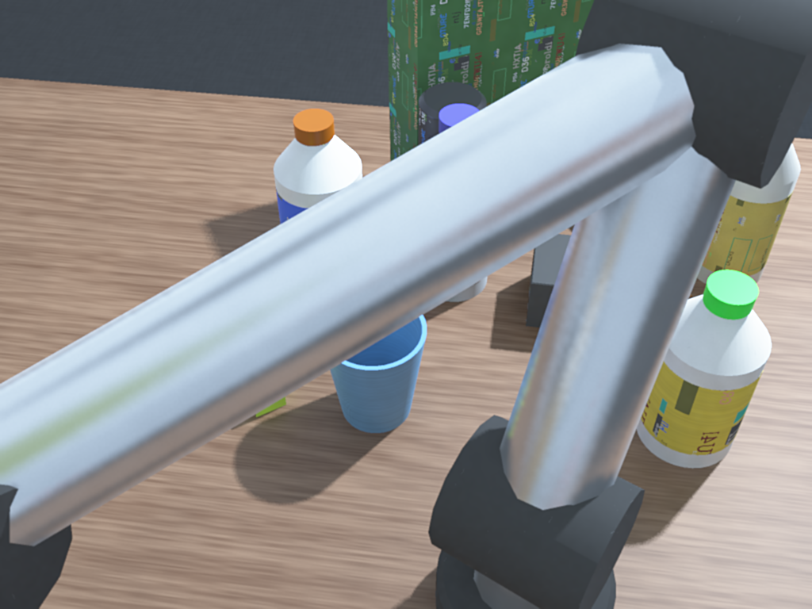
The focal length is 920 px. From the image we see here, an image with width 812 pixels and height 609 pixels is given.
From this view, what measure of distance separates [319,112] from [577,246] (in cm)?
32.3

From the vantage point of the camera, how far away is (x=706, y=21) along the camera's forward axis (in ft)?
1.195

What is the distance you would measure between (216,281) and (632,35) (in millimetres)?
194

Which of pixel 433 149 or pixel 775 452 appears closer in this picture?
pixel 433 149

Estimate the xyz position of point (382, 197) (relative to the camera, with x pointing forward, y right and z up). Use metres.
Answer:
(0.359, -0.009, 0.041)

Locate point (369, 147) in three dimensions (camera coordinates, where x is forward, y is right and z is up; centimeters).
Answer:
(89.9, -3.5, 15.3)

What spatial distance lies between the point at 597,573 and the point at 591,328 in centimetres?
12.8

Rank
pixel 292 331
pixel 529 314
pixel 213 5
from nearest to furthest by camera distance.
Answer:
pixel 292 331 < pixel 529 314 < pixel 213 5

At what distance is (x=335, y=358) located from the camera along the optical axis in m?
0.365

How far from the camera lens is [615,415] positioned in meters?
0.439

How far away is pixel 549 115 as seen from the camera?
0.364 metres

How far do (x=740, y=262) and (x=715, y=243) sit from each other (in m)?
0.025

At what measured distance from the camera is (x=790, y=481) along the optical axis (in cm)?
62.7

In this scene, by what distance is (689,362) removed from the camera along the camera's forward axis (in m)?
0.572

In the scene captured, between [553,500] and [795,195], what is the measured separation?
1.700 feet

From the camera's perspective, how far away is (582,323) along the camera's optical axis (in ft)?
1.395

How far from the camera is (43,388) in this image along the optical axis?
0.343 metres

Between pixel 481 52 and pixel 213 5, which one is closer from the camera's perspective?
pixel 481 52

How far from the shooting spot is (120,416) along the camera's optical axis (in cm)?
33.9

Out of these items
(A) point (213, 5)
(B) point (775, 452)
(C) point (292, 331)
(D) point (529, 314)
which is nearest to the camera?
(C) point (292, 331)

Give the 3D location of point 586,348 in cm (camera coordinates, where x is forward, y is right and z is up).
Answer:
(42.7, 8.3, -2.0)

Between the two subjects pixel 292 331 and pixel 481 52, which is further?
pixel 481 52

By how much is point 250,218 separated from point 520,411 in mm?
432
